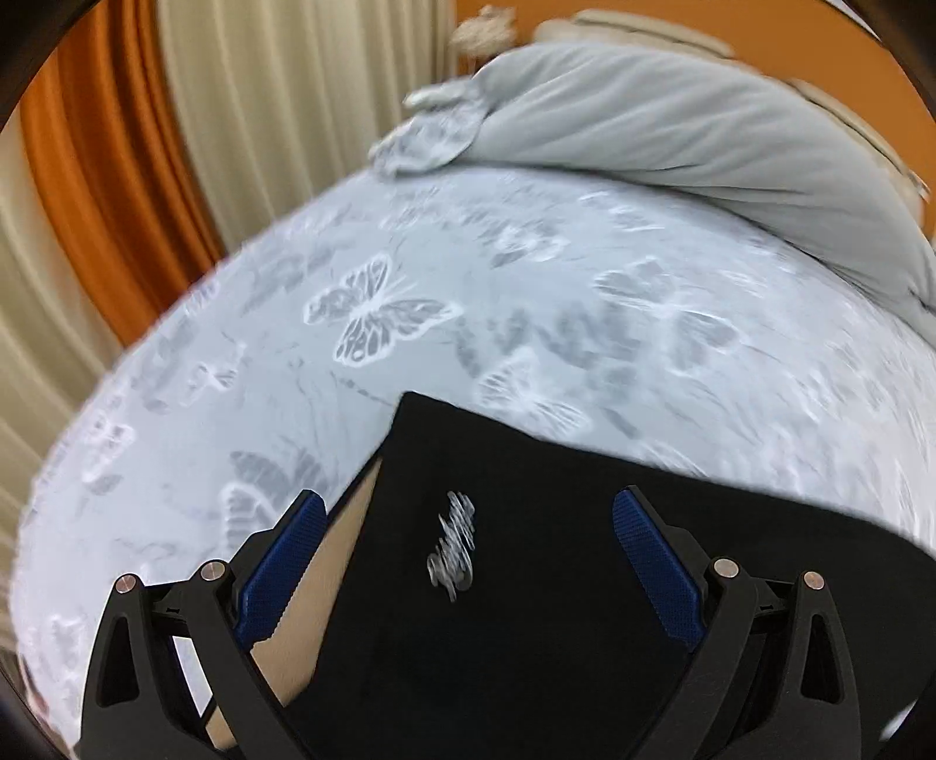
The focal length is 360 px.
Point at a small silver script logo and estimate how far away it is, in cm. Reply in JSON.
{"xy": [452, 543], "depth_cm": 16.3}
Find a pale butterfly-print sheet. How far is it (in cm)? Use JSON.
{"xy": [409, 281], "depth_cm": 30.5}
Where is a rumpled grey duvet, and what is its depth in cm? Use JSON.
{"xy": [673, 129], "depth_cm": 35.2}
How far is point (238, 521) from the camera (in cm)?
17.6
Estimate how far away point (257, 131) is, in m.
0.75
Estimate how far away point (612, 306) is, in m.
0.28
